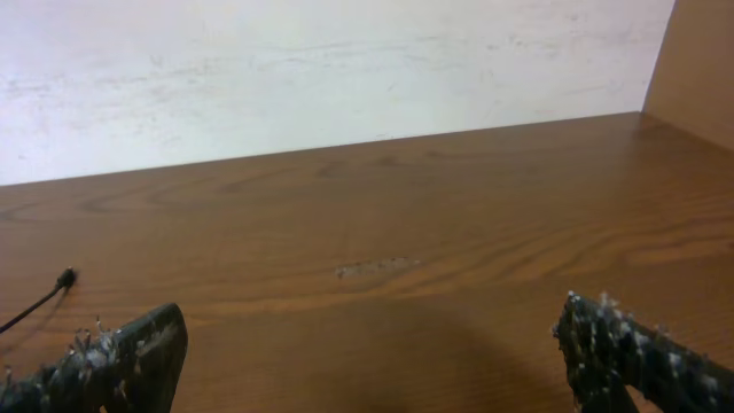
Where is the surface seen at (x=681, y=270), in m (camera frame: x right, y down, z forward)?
(0.278, 0.057, 0.321)

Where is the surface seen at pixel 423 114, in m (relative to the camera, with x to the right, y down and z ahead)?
(0.096, -0.145, 0.595)

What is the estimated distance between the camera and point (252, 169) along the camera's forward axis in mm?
564

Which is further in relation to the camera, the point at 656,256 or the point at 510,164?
the point at 510,164

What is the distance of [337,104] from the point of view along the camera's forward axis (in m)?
0.57

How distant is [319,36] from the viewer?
52.2 cm

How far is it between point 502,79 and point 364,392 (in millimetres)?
507

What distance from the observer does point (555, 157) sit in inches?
20.24

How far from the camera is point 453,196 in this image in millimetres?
453

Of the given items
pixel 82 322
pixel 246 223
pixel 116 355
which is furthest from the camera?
pixel 246 223

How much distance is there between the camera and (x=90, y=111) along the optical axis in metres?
0.55

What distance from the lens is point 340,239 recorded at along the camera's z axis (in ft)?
1.31

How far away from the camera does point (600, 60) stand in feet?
1.89

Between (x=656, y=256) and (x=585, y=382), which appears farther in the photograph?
(x=656, y=256)

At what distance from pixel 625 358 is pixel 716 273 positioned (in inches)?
13.75

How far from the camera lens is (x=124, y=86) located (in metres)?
0.53

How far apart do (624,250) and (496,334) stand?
16.8 centimetres

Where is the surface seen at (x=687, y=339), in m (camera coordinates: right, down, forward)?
(0.234, 0.097, 0.266)

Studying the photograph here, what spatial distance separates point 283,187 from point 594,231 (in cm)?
37.2

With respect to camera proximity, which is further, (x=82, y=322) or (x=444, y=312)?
(x=82, y=322)

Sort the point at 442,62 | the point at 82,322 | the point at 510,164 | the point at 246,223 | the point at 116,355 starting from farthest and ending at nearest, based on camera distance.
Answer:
the point at 442,62 → the point at 510,164 → the point at 246,223 → the point at 82,322 → the point at 116,355

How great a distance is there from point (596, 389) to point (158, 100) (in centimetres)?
61.7

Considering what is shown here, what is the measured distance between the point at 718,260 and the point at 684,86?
14.13 inches
